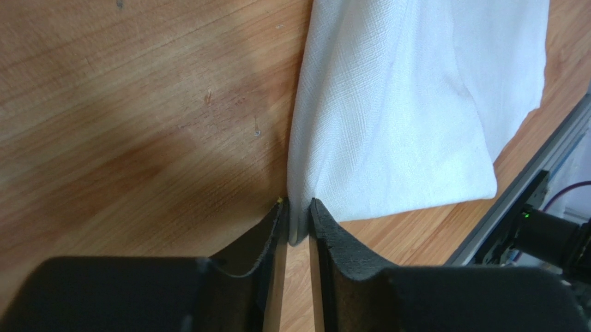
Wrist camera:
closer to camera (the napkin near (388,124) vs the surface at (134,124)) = the surface at (134,124)
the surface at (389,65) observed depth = 14.3 cm
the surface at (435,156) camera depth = 20.7 cm
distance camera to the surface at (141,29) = 9.5 cm
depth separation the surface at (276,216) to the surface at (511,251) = 31.0 cm
